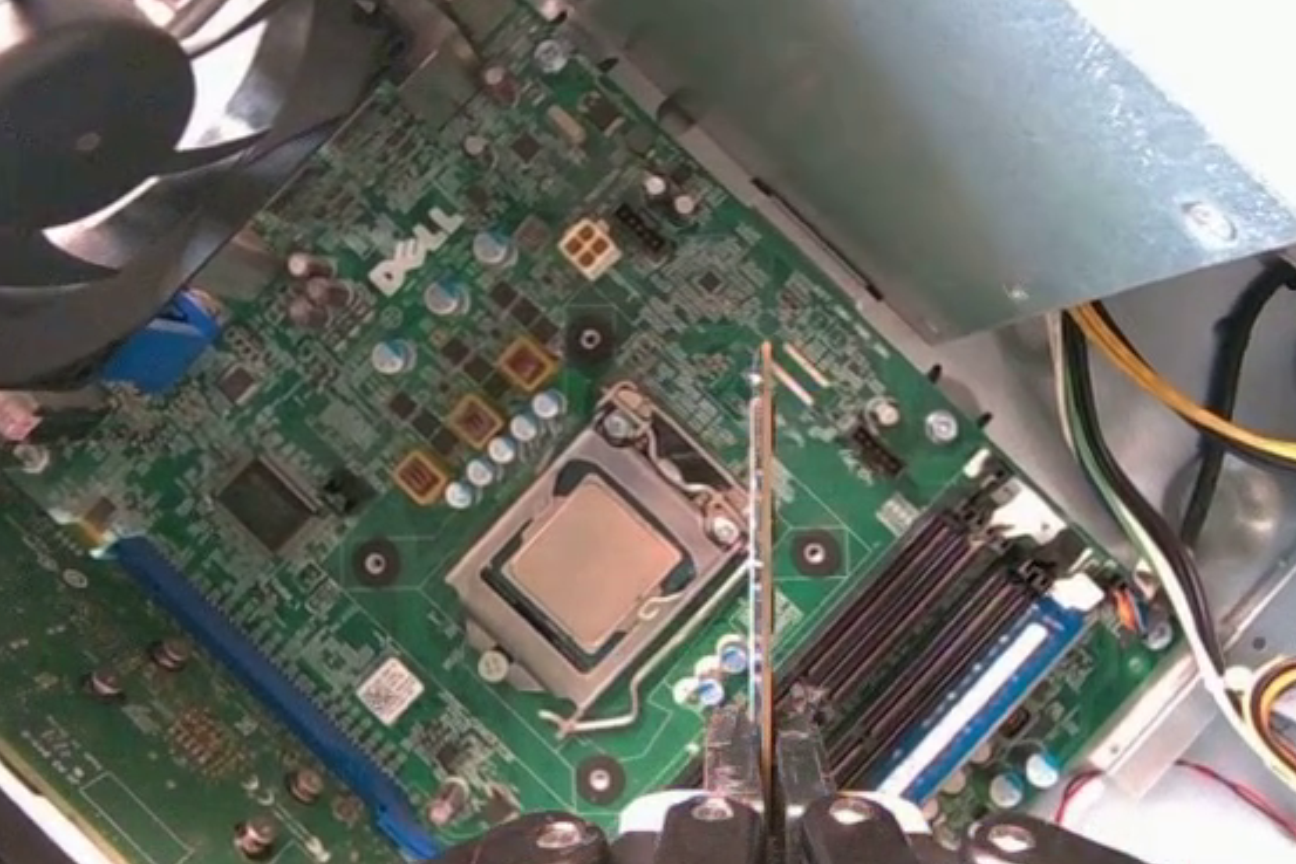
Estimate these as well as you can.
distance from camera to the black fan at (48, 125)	12.1 cm
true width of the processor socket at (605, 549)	4.6 cm
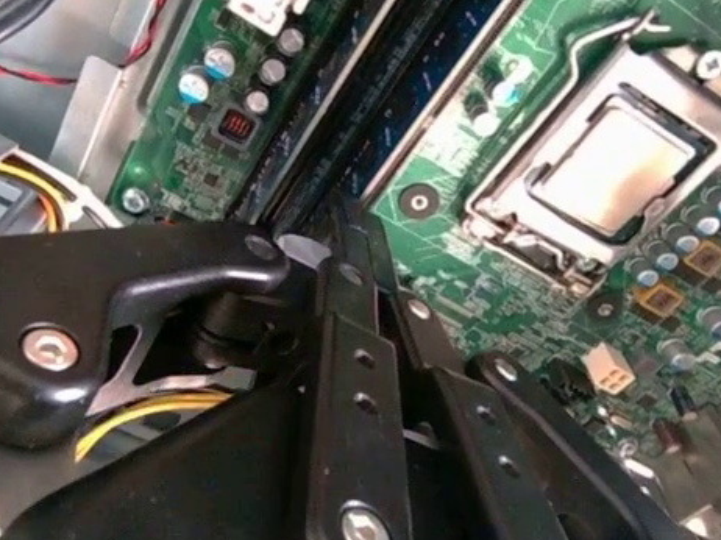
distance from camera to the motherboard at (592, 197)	17.5 cm
